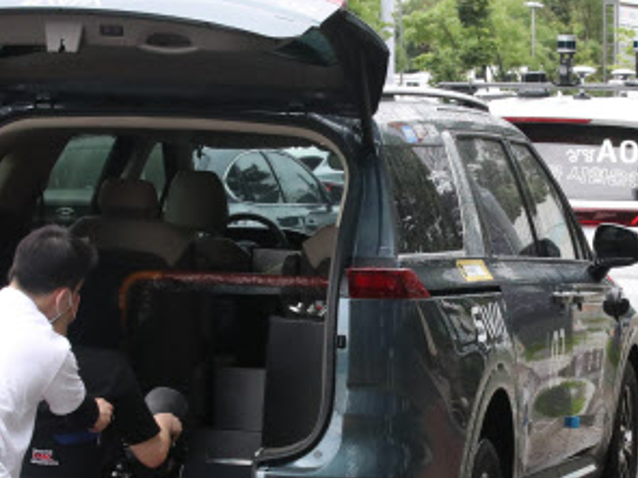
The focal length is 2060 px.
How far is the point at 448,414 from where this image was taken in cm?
658

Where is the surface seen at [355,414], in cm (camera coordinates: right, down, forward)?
(11, 54, 633)

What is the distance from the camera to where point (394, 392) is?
6336 mm

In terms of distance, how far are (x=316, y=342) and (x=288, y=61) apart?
92 centimetres

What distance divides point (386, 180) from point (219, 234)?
1.58 m

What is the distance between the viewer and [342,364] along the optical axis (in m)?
6.34

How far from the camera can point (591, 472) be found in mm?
8869

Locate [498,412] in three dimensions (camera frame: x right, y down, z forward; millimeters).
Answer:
(639, 616, 7317)

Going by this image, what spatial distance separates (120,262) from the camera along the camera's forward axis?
7321 mm

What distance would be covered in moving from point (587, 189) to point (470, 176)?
4522mm

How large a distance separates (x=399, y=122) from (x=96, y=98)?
41.1 inches

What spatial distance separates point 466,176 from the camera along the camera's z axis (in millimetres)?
7530

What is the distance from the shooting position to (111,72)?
691 cm

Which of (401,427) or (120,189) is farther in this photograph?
(120,189)

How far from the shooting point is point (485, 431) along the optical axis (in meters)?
7.25

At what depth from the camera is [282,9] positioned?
593 cm

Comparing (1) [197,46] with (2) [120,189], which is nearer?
(1) [197,46]

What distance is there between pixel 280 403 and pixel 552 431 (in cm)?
171

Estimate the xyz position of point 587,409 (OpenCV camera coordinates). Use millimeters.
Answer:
(1125, 717, 8630)

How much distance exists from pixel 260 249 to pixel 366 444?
2181mm
